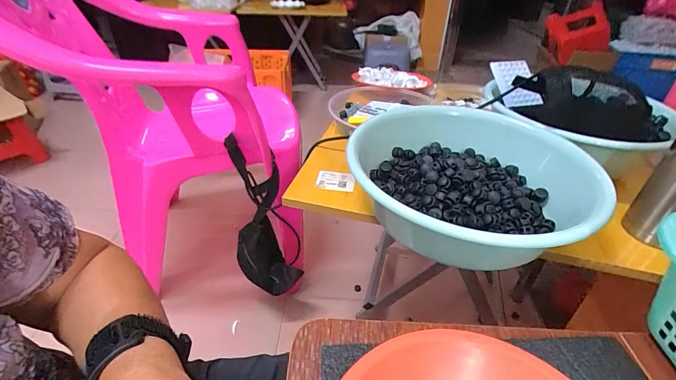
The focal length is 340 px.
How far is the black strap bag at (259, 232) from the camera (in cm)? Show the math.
Opposite edges: (234, 135), (250, 281)
True span ≈ 34.4 cm
Span in pixels = √((250 − 234)² + (281 − 135)²) = 147 px
Distance = focal length × true span ÷ span in pixels = 340 × 34.4 ÷ 147 = 79.6 cm
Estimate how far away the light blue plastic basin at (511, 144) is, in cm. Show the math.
Opposite edges: (348, 139), (604, 225)
True span ≈ 35.8 cm
Span in pixels = √((604 − 348)² + (225 − 139)²) = 270 px
Distance = focal length × true span ÷ span in pixels = 340 × 35.8 ÷ 270 = 45.1 cm
